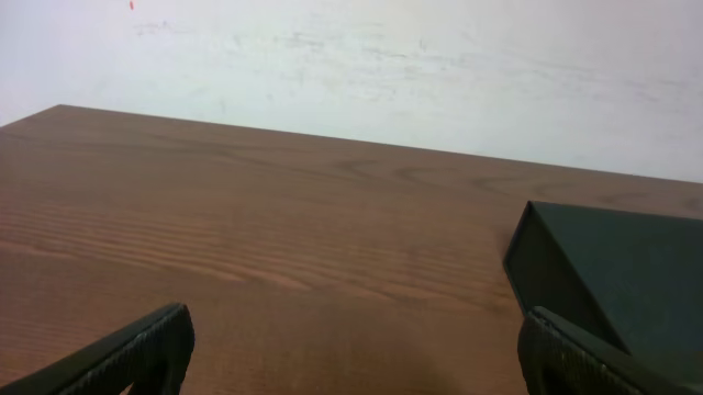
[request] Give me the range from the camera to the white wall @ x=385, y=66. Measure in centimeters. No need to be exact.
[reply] 58 cm
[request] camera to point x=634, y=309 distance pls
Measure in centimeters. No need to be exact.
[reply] 23 cm
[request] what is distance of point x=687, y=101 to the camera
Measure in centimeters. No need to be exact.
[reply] 56 cm
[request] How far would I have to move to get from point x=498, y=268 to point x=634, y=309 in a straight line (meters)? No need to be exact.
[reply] 0.15 m
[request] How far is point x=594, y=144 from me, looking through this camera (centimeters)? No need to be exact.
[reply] 61 cm
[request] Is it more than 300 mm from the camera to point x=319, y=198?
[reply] yes
